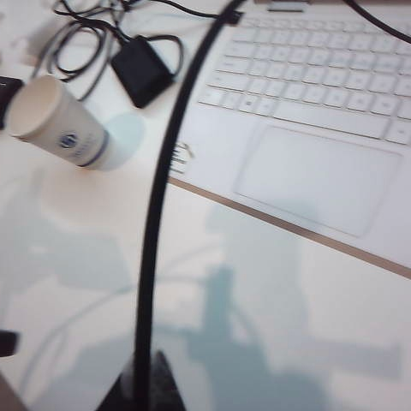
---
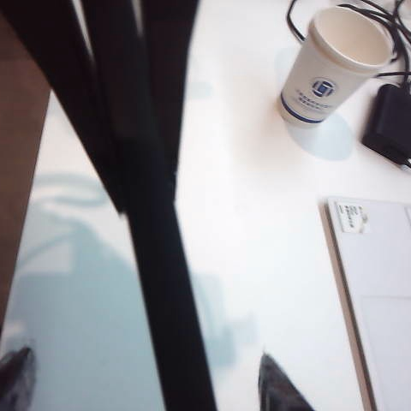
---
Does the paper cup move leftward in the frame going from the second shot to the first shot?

yes

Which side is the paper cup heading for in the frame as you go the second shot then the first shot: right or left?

left

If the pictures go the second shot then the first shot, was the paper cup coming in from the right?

yes

